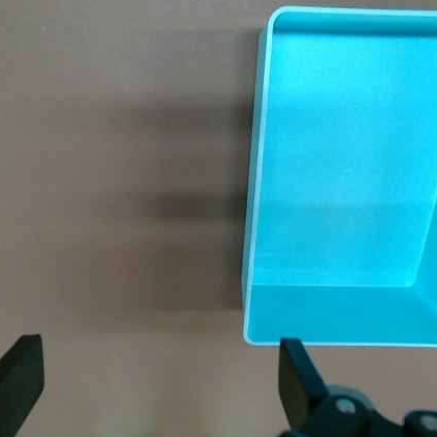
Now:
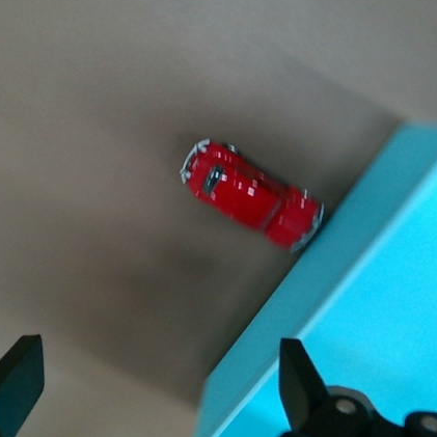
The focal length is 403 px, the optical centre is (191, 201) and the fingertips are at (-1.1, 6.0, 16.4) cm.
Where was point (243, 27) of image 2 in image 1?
[123, 29]
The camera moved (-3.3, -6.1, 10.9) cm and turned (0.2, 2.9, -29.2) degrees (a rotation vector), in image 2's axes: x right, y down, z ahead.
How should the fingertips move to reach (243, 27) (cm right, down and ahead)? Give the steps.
In image 1: (123, 29)
Lens distortion: small
With the camera's turn undone = (123, 29) rotated by (-0.2, -2.9, 29.2) degrees = (196, 13)
Disparity in x = 196 − 243 = -47 px
Pixels from centre = 196 − 191 = 5 px
Depth = (focal length × move right − pixels from centre × move ahead) / disparity = (403 × (-3.3) − 5 × 10.9) / (-47) = (-1329.9 − 54.5) / (-47) = -1384.4 / (-47) = 29.5 cm
Right of the camera = (x − centre x) × depth / focal length = (243 − 191) × 29.5 / 403 = 3.8 cm
Down from the camera = (y − centre y) × depth / focal length = (27 − 201) × 29.5 / 403 = -12.7 cm
Offset = (right, down, depth) − fingertips = (3.8, -12.7, 29.5) − (-1.1, 6.0, 16.4) = (4.9, -18.7, 13.1) cm
Between the fingers? no
